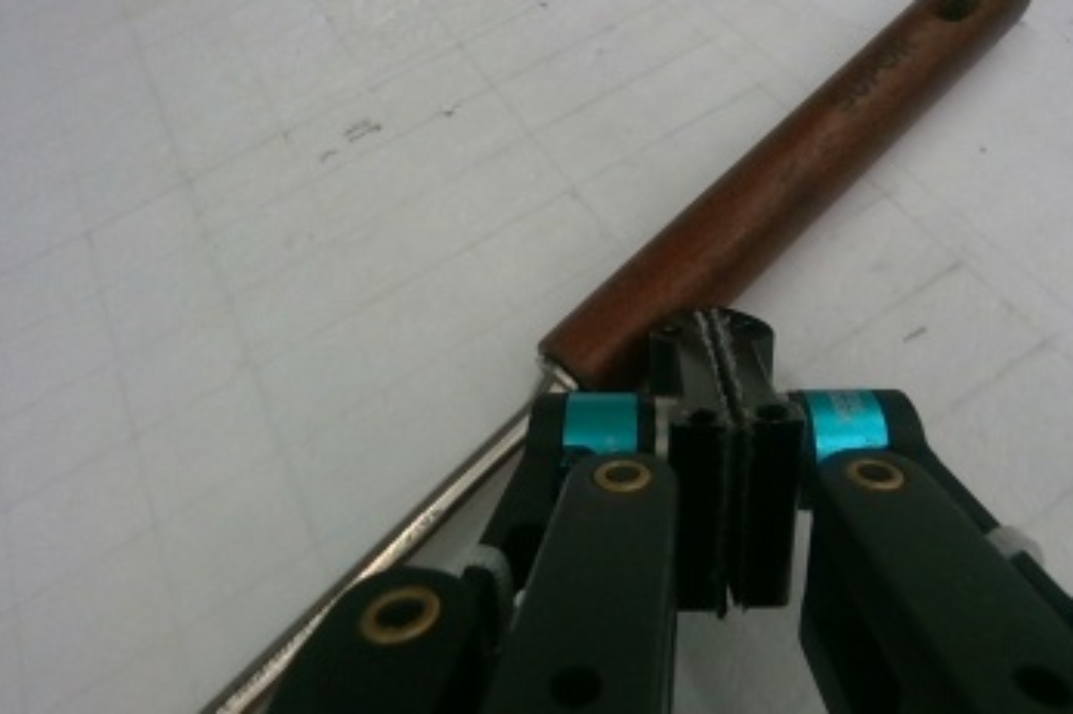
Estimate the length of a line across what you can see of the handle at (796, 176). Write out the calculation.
Actual size ≈ 1.6 cm
Endpoints: (764, 141), (825, 207)
Apparent size = sqrt((825 - 764)^2 + (207 - 141)^2) = 90 px
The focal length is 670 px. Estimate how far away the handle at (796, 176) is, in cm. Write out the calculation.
Depth = focal length * actual size / apparent size = 670 * 1.6 / 90 = 11.9 cm
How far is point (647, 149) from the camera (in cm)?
13.9
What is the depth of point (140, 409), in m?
0.12
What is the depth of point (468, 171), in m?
0.14
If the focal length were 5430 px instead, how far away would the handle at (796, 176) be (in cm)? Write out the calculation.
Depth = focal length * actual size / apparent size = 5430 * 1.6 / 90 = 96.5 cm
